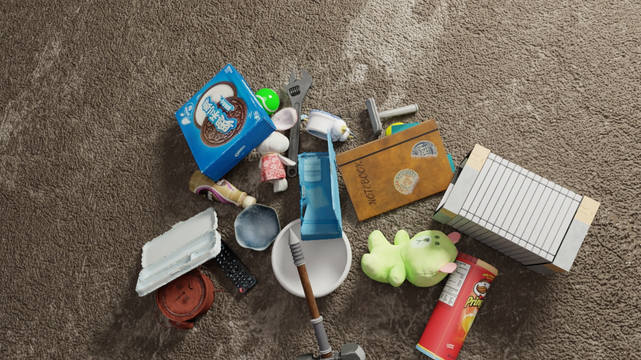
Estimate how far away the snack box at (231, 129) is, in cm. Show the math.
Edges: (190, 150), (254, 94)
True size ≈ 20.5 cm
Size in pixels = √((254 - 190)² + (150 - 94)²) = 85 px
Focal length ≈ 460 px
Depth = focal length × true size / size in pixels = 460 × 20.5 / 85 = 110.9 cm
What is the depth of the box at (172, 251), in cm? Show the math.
Edges: (136, 282), (220, 236)
True size ≈ 22.0 cm
Size in pixels = √((220 - 136)² + (282 - 236)²) = 96 px
Depth = focal length × true size / size in pixels = 460 × 22.0 / 96 = 105.4 cm
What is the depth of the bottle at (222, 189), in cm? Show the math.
Edges: (189, 179), (255, 203)
True size ≈ 16.8 cm
Size in pixels = √((255 - 189)² + (203 - 179)²) = 70 px
Depth = focal length × true size / size in pixels = 460 × 16.8 / 70 = 110.4 cm
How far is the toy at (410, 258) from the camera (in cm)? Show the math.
Edges: (362, 257), (455, 259)
True size ≈ 19.6 cm
Size in pixels = √((455 - 362)² + (259 - 257)²) = 93 px
Depth = focal length × true size / size in pixels = 460 × 19.6 / 93 = 96.9 cm
